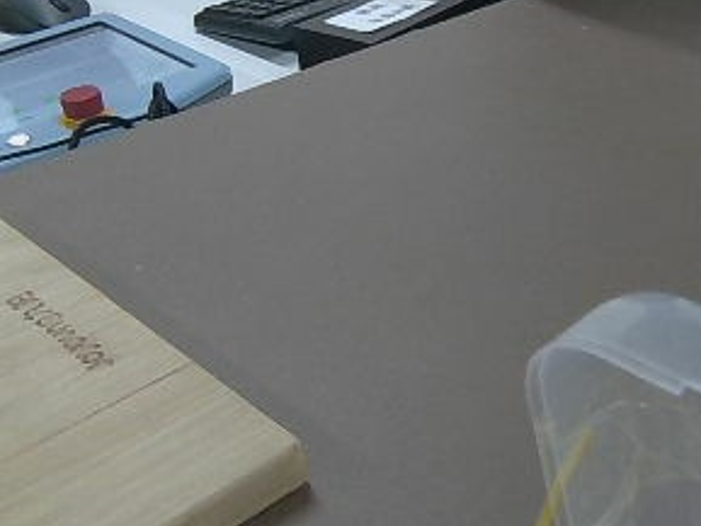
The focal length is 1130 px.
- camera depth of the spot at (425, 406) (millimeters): 395
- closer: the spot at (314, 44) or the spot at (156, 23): spot at (314, 44)
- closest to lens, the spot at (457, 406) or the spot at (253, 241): spot at (457, 406)
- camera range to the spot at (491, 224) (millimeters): 498
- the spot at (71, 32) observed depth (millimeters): 1011
